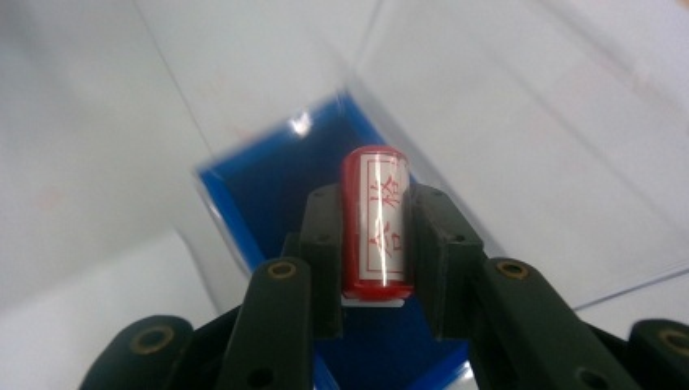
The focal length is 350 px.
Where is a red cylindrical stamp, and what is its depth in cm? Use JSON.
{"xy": [376, 278], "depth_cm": 8.8}
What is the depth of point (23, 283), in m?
0.159
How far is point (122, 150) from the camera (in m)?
0.185
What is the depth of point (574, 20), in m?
0.222
